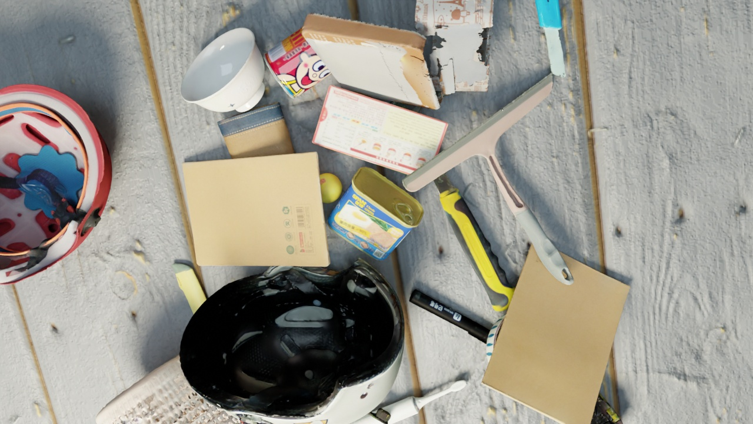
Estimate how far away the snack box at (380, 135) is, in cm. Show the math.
Opposite edges: (320, 113), (438, 151)
Actual span ≈ 15.8 cm
Span in the image = √((438 − 320)² + (151 − 113)²) = 124 px
Focal length ≈ 540 px
Distance from the camera = focal length × actual span / span in the image = 540 × 15.8 / 124 = 68.8 cm
